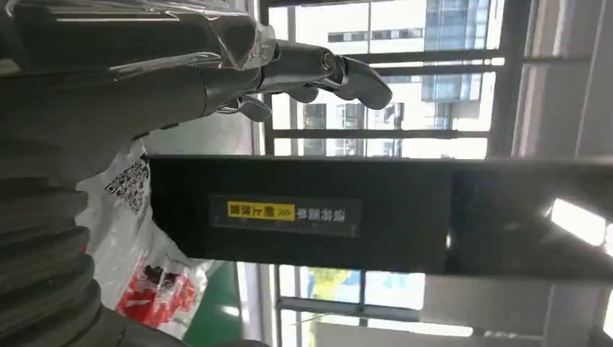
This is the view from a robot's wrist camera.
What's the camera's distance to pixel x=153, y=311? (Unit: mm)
333
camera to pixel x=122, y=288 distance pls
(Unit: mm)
314
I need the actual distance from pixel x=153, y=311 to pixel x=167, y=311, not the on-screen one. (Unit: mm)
25
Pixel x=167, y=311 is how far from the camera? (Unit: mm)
356
